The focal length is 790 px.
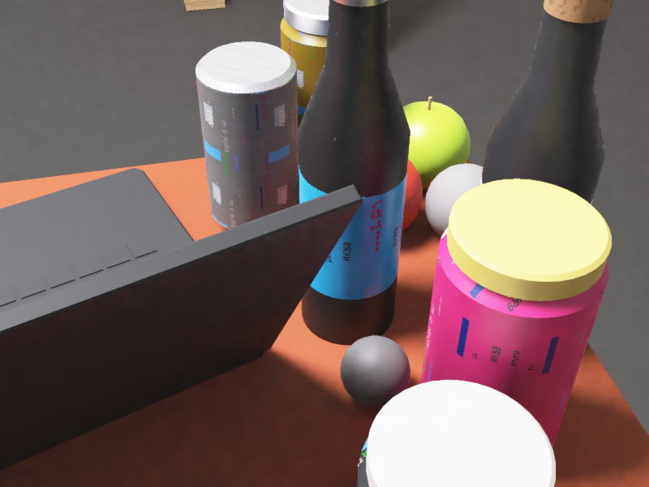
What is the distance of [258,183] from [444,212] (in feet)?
0.419

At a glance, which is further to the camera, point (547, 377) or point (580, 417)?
point (580, 417)

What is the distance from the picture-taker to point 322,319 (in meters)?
0.484

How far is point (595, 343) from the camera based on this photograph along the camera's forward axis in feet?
4.648

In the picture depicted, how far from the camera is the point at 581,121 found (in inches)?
15.01

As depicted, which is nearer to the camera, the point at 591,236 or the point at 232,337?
the point at 591,236

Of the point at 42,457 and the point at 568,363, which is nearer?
the point at 568,363

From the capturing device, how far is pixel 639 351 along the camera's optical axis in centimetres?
140.3

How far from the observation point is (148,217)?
56.7cm

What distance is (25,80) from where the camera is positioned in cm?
211.8

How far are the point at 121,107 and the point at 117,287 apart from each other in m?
1.841

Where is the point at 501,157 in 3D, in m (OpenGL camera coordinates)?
(0.090, 0.043, -0.401)

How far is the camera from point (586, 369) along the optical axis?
478 mm

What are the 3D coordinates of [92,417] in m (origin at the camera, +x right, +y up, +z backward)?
(-0.123, -0.092, -0.420)

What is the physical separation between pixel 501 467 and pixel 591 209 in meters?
0.122

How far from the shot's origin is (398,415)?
333mm

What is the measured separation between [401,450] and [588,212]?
5.30 inches
